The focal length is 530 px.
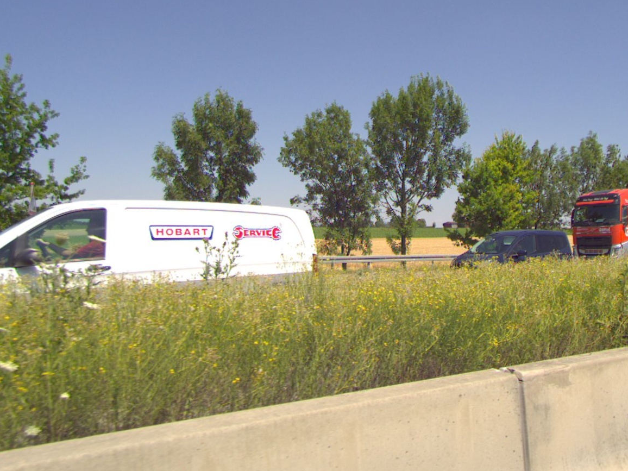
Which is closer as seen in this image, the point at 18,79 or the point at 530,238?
the point at 530,238

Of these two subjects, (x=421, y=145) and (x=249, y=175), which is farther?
(x=421, y=145)

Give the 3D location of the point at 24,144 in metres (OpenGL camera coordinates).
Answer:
(-11.24, 3.43, -21.35)

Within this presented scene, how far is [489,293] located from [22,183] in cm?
2186

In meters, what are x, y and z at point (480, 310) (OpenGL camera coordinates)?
(0.94, -0.40, -2.98)

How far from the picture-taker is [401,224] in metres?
29.6

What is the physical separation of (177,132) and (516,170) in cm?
2090

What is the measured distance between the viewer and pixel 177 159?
25.6m

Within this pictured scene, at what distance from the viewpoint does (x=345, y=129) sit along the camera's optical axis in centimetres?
2826

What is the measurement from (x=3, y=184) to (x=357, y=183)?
52.3 feet

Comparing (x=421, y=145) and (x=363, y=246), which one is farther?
(x=421, y=145)

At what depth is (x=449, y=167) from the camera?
31539mm

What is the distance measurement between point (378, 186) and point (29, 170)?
695 inches

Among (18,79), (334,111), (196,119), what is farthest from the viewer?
(334,111)

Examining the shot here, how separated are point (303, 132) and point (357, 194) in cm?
419

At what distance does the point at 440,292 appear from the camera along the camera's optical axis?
3.24 meters

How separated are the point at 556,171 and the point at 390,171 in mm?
14805

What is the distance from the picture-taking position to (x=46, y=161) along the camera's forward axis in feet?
71.4

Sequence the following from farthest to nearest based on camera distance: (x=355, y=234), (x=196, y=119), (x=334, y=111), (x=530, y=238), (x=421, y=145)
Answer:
1. (x=421, y=145)
2. (x=334, y=111)
3. (x=196, y=119)
4. (x=530, y=238)
5. (x=355, y=234)

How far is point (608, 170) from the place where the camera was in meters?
37.5

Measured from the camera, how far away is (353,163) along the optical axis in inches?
1048

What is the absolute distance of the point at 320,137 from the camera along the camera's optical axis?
89.4 feet

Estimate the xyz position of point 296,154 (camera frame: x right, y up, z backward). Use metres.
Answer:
(-0.90, 4.33, -29.53)
